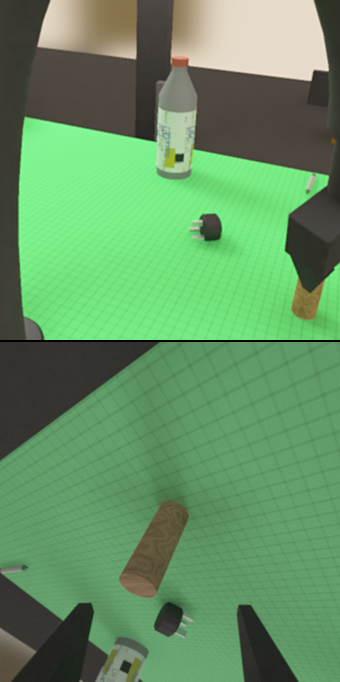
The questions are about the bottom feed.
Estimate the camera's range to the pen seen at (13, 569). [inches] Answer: 17.2 in.
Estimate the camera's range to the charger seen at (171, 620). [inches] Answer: 12.8 in.
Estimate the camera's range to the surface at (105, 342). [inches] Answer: 31.5 in.
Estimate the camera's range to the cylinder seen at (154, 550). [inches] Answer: 7.4 in.
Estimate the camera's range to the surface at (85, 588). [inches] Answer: 16.1 in.
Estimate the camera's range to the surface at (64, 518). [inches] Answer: 11.9 in.
